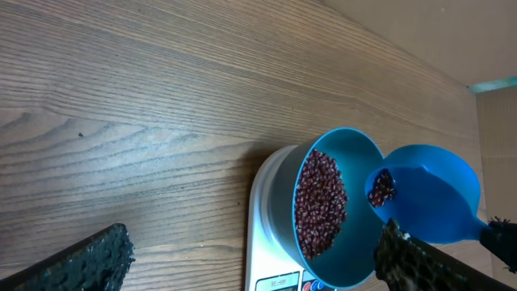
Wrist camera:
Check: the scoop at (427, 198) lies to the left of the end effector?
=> No
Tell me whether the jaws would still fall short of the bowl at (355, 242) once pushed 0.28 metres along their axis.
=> No
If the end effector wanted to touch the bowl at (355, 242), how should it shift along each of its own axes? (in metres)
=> In the end effector's own frame, reaching the bowl at (355, 242) takes a move of 0.122 metres to the right, 0.183 metres down and 0.174 metres forward.
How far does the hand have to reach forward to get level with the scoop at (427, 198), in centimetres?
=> About 10.9 centimetres.
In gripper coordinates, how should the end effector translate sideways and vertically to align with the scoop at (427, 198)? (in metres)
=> It's 0.144 metres to the right and 0.065 metres down.
